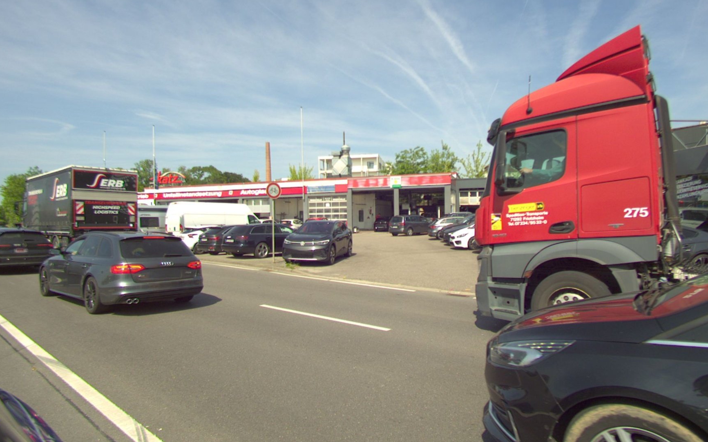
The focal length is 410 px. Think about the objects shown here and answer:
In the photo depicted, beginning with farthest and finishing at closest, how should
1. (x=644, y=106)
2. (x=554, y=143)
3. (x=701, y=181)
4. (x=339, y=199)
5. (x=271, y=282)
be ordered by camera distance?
(x=339, y=199) → (x=271, y=282) → (x=554, y=143) → (x=644, y=106) → (x=701, y=181)

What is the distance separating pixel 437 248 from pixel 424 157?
117ft

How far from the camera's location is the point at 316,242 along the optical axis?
1466 centimetres

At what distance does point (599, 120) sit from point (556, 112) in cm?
59

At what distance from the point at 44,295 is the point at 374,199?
1420 inches

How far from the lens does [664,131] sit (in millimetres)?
4569

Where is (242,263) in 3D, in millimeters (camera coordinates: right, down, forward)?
(-4257, 1596, 15650)

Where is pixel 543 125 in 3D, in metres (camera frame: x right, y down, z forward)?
(2.57, -1.26, 5.52)

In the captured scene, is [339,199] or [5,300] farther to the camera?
[339,199]

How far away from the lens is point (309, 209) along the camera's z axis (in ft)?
132

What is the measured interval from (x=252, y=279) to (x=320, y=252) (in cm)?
314

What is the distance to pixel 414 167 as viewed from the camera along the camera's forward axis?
55167mm

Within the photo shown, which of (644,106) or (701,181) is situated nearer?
(701,181)

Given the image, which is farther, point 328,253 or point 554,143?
point 328,253

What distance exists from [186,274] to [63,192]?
575 inches

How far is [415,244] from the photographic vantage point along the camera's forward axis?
2523 centimetres

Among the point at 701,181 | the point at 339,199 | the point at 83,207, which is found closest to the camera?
the point at 701,181

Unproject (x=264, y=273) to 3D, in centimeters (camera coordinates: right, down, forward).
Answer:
(-292, 169, 1343)

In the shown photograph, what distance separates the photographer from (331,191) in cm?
3915

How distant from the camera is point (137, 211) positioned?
17808 millimetres

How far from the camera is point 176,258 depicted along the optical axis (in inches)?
254

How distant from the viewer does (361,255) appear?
18994 millimetres

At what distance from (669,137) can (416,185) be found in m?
31.9
